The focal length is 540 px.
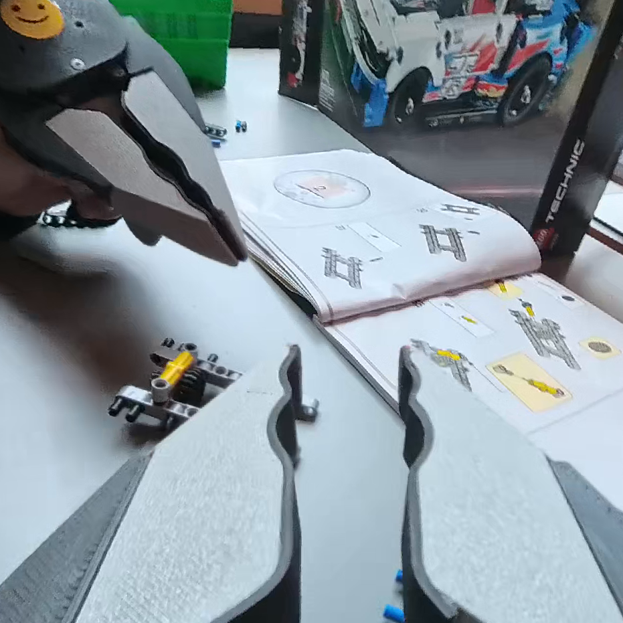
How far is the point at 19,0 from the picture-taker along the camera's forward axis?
29.0 centimetres

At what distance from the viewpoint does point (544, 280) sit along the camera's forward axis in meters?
0.399

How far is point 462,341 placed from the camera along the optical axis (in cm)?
32.5

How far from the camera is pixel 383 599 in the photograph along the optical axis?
0.614ft

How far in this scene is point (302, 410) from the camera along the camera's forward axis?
26.6cm

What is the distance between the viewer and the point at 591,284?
411 mm

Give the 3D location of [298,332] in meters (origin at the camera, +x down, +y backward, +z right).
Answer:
(0.015, -0.327, -0.007)

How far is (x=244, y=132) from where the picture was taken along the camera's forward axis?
612 mm

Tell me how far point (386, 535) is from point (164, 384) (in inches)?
4.65

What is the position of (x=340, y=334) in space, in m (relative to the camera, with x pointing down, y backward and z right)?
(0.016, -0.321, 0.018)

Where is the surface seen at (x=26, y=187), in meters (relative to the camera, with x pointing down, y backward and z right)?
(-0.066, -0.338, -0.160)

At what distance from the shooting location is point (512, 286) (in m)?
0.386

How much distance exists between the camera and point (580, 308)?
0.368m
